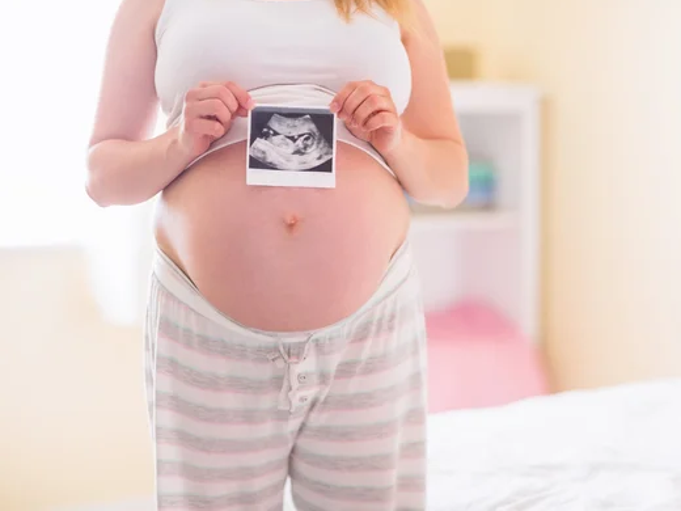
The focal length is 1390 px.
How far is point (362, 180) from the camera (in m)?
1.793
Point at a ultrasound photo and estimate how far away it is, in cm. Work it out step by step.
Location: (291, 147)
Endpoints: (248, 143), (334, 151)
Size in the image = √((334 - 248)² + (151 - 143)²) = 86 px
Real size ≈ 10.7 cm
Depth = focal length × real size / size in the image = 1390 × 10.7 / 86 = 172.9 cm
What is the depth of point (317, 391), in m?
1.745
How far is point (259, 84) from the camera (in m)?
1.800
